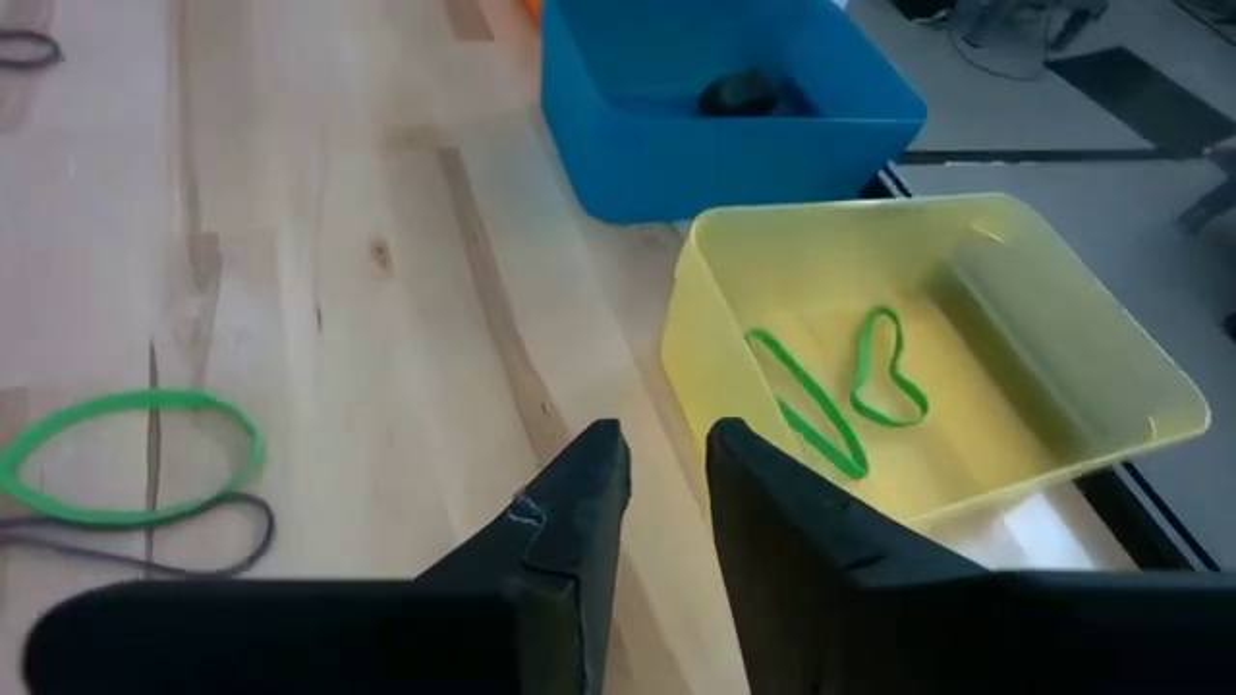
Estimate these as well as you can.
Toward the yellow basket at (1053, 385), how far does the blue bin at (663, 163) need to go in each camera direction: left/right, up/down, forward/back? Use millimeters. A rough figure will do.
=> 179 mm to the right, 101 mm down and 1 mm forward
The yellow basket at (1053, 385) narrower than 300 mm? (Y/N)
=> Y
